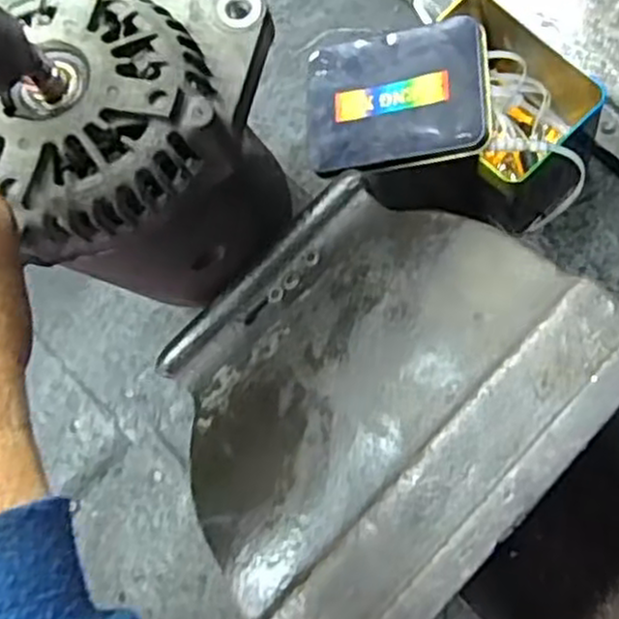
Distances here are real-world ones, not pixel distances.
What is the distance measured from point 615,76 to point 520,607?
0.385 metres

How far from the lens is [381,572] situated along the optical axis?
0.301 metres

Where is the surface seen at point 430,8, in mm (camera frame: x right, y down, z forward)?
(99, -249, 595)

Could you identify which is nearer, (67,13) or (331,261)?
(67,13)

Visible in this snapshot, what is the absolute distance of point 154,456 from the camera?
0.625 meters

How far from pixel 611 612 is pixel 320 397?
0.192 meters

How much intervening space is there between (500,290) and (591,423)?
0.220ft

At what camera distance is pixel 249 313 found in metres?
0.419

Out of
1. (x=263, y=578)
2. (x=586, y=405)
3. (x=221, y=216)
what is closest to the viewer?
(x=586, y=405)

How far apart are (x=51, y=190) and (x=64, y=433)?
0.354 metres

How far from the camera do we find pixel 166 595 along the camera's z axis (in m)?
0.592

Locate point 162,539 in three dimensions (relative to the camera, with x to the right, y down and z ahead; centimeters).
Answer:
(-10.0, 16.5, 60.6)

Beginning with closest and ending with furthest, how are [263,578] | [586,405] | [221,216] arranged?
[586,405]
[263,578]
[221,216]

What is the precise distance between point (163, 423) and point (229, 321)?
23.4cm

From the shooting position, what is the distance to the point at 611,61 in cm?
54.3

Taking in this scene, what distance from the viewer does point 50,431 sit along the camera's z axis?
626mm

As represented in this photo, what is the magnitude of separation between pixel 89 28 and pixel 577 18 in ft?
1.310

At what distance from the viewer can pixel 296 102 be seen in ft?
2.100

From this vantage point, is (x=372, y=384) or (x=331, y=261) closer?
(x=372, y=384)

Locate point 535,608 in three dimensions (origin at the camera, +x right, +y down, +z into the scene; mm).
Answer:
(117, 153, 391)

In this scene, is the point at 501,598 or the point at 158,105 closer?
the point at 158,105

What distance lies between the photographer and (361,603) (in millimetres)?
300

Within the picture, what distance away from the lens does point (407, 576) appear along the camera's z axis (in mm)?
296
